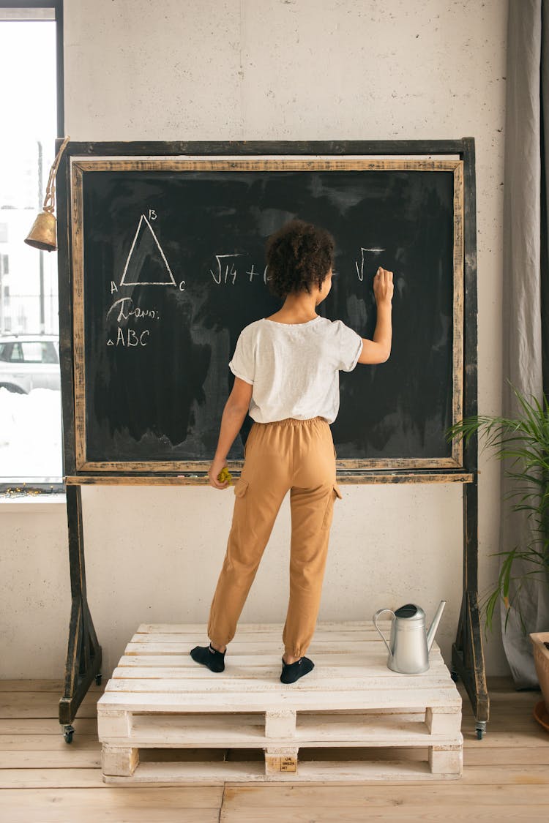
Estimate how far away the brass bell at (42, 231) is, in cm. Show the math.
Endpoints: (43, 210), (43, 251)
True size ≈ 13.4 cm
Apparent size = 251 - 210 = 41 px
Focal length ≈ 650 px
Distance from the camera = focal length * true size / apparent size = 650 * 13.4 / 41 = 212.4 cm
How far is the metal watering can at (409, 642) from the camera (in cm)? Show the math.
Endpoints: (409, 603), (409, 675)
True size ≈ 22.5 cm
Apparent size = 675 - 603 = 72 px
Distance from the camera = focal length * true size / apparent size = 650 * 22.5 / 72 = 203.1 cm
